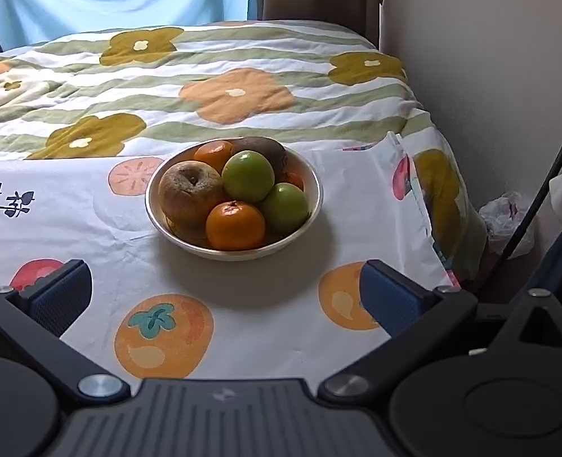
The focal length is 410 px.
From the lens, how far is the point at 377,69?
1.120 metres

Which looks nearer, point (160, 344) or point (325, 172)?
point (160, 344)

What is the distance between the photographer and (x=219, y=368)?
1.176 feet

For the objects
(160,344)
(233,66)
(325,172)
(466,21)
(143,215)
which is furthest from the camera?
(233,66)

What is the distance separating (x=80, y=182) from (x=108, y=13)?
1382 mm

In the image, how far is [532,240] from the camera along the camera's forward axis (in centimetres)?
84.3

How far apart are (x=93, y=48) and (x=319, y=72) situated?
785 millimetres

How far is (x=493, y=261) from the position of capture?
2.901 ft

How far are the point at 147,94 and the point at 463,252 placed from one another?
87.4 cm

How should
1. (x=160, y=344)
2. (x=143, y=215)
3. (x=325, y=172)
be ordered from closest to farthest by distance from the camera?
(x=160, y=344) < (x=143, y=215) < (x=325, y=172)

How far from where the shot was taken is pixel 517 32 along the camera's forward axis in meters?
0.787

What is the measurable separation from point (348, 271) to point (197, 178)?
18.7cm

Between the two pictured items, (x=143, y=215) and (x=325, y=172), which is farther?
(x=325, y=172)

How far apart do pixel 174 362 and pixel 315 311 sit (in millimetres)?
141

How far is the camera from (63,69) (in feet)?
3.790

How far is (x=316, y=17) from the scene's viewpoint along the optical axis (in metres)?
1.545

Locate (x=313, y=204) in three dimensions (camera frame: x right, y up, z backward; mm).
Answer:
(36, 27, -471)

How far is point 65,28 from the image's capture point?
4.955ft

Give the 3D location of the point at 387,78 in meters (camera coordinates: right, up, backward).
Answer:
(0.297, 0.394, -1.064)

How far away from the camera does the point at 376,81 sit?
1.062 m

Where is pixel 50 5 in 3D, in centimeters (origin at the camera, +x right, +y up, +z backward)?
(-98.2, 94.3, -142.4)

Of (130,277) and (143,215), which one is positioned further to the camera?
(143,215)

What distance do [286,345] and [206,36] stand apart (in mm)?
1184
